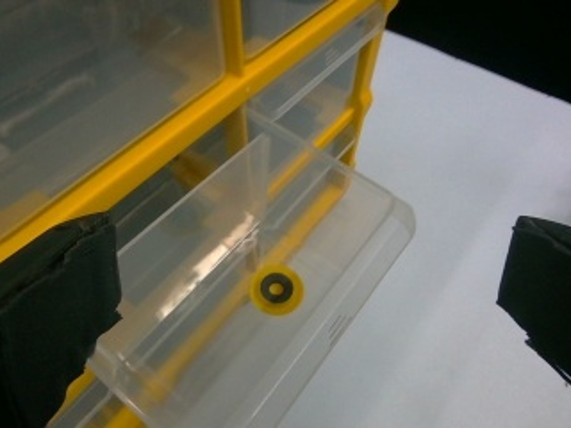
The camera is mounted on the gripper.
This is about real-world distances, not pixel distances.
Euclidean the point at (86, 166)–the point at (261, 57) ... 9cm
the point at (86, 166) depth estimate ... 13cm
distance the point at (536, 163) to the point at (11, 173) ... 49cm
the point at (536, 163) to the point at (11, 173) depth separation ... 33cm
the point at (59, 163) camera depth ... 12cm
